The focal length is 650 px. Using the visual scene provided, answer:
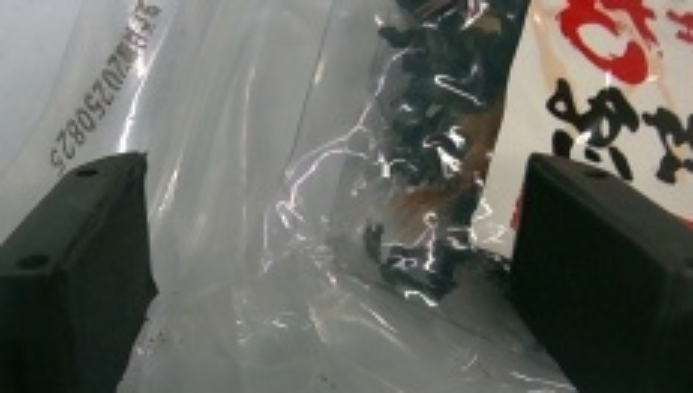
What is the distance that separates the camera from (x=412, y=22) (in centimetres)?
12.2

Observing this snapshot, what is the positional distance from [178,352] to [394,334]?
3.4 centimetres

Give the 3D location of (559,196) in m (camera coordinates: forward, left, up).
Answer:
(0.091, -0.029, 0.000)

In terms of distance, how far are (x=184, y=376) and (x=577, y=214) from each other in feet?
0.201

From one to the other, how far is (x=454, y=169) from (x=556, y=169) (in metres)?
0.019

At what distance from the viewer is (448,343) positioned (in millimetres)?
102

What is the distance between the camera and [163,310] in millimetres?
99

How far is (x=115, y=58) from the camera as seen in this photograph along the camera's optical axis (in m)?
0.116

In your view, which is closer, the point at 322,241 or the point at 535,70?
the point at 322,241

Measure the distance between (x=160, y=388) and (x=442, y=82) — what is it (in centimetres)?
7.0

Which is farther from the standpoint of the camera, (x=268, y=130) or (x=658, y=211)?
(x=268, y=130)

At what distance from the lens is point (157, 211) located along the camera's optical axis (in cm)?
10.4

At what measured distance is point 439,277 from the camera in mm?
104

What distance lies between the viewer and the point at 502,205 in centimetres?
11.0

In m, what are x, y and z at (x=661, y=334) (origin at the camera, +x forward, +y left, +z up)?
(0.073, -0.034, -0.015)

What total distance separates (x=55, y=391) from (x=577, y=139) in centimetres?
9.5

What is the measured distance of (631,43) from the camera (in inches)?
5.22

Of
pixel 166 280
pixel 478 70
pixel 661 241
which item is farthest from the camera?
pixel 478 70

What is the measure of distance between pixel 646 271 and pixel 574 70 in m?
0.060

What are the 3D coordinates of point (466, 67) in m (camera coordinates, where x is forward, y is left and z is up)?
(0.120, -0.021, 0.023)

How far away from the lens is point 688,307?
71mm

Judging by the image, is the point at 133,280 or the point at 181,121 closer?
the point at 133,280

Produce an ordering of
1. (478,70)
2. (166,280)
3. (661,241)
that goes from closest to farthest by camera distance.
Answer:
(661,241)
(166,280)
(478,70)
